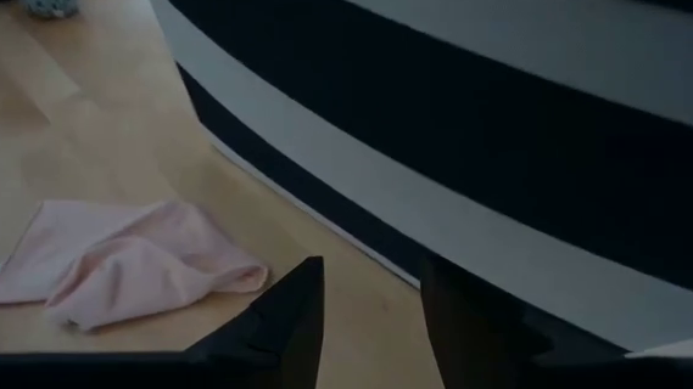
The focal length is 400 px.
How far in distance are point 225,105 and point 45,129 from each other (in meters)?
0.213

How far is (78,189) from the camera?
32.2cm

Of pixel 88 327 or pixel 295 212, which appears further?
pixel 295 212

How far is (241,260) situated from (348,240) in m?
0.084

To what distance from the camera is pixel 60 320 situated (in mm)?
252

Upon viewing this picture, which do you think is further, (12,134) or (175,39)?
(12,134)

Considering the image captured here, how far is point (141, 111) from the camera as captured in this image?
15.34 inches

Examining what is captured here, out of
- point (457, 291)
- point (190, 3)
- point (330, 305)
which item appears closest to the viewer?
point (457, 291)

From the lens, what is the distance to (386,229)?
24.4cm

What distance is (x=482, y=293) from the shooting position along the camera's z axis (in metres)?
0.080

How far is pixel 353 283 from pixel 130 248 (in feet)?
0.546

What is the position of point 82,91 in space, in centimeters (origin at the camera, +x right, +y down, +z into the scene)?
(-27.3, -10.6, 39.7)

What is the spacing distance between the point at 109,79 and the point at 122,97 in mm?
36

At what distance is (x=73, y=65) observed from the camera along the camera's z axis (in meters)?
0.422

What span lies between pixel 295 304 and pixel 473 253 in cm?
14.5

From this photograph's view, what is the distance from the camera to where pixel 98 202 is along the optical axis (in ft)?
1.035

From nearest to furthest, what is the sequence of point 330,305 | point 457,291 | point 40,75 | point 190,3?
point 457,291
point 190,3
point 330,305
point 40,75

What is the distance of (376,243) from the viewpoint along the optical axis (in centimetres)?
27.2

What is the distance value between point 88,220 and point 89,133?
0.345 feet

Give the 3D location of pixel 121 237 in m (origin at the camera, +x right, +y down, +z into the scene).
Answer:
(-0.173, 0.033, 0.294)

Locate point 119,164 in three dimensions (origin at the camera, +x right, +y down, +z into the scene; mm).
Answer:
(-202, -26, 343)

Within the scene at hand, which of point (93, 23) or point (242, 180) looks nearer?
point (242, 180)

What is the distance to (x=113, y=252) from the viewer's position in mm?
281
